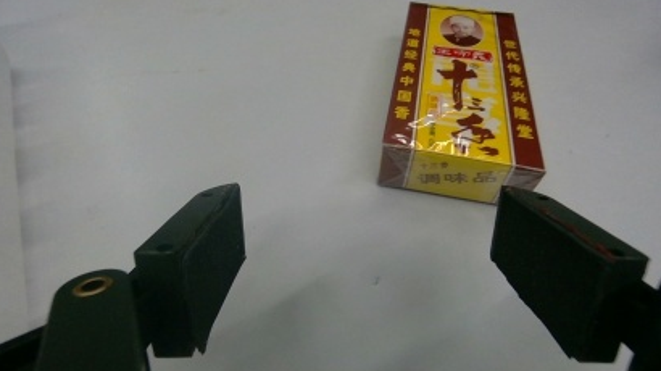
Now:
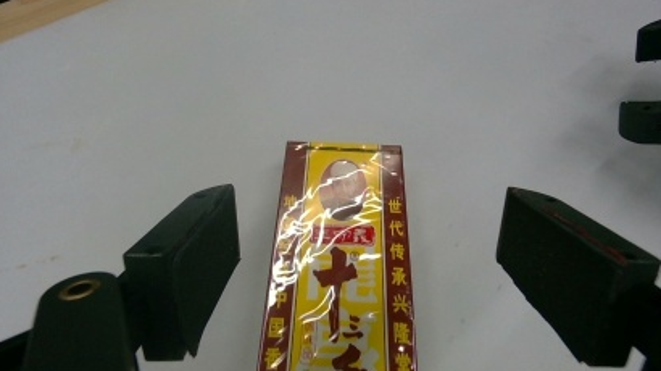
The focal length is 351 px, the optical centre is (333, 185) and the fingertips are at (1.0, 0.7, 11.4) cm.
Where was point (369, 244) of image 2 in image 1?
[488, 61]
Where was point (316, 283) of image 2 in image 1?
[440, 76]
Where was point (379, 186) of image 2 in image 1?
[495, 31]
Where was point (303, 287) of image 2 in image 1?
[428, 77]
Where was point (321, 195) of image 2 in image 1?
[442, 32]
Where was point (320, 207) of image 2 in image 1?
[441, 37]
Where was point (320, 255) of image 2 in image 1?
[442, 62]
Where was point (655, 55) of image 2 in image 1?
out of view
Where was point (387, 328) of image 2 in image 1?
[508, 108]
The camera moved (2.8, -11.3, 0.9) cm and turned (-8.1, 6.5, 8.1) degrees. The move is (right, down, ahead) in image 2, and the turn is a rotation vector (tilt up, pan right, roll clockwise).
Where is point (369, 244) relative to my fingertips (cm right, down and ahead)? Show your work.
In image 1: (488, 61)
Lens distortion: small
With the camera's turn undone = (488, 61) rotated by (8.1, -6.5, -8.1) degrees = (428, -10)
Disparity in y = -10 - 244 = -254 px
Pixels from centre = -10 - 185 = -195 px
Depth = (focal length * move down - pixels from centre * move ahead) / disparity = (351 * (-11.3) - (-195) * 0.9) / (-254) = (-3966.3 - (-175.5)) / (-254) = -3790.8 / (-254) = 14.9 cm
Right of the camera = (x - centre x) * depth / focal length = (369 - 333) * 14.9 / 351 = 1.5 cm
Down from the camera = (y - centre y) * depth / focal length = (244 - 185) * 14.9 / 351 = 2.5 cm
Offset = (right, down, depth) - fingertips = (1.5, 2.5, 14.9) - (1.0, 0.7, 11.4) = (0.5, 1.8, 3.5) cm
Would closing now pinch that exact spot? no
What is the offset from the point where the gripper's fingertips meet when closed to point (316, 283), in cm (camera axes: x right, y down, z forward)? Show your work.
In image 1: (440, 76)
Lens distortion: small
With the camera's turn undone = (440, 76) rotated by (8.1, -6.5, -8.1) degrees = (382, 11)
Disparity in y = 11 - 283 = -272 px
Pixels from centre = 11 - 185 = -174 px
Depth = (focal length * move down - pixels from centre * move ahead) / disparity = (351 * (-11.3) - (-174) * 0.9) / (-272) = (-3966.3 - (-156.6)) / (-272) = -3809.7 / (-272) = 14.0 cm
Right of the camera = (x - centre x) * depth / focal length = (316 - 333) * 14.0 / 351 = -0.7 cm
Down from the camera = (y - centre y) * depth / focal length = (283 - 185) * 14.0 / 351 = 3.9 cm
Offset = (right, down, depth) - fingertips = (-0.7, 3.9, 14.0) - (1.0, 0.7, 11.4) = (-1.7, 3.2, 2.6) cm
Would closing now pinch that exact spot? no
